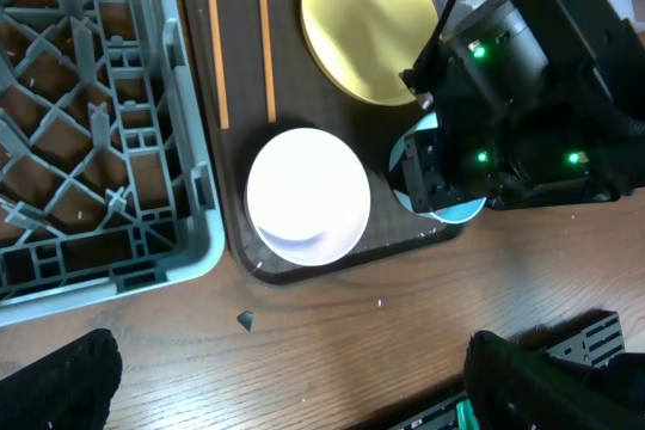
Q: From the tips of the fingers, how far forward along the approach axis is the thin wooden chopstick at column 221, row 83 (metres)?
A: About 0.302 metres, forward only.
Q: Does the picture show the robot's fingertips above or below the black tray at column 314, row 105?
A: In the picture, the robot's fingertips are below the black tray at column 314, row 105.
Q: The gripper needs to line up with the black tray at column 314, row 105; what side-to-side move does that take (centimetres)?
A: That's 2.8 centimetres to the right.
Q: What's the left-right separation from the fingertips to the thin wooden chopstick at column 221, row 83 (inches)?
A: 2.4 inches to the left or so.
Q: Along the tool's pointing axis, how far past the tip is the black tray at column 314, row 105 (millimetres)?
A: Approximately 337 millimetres.
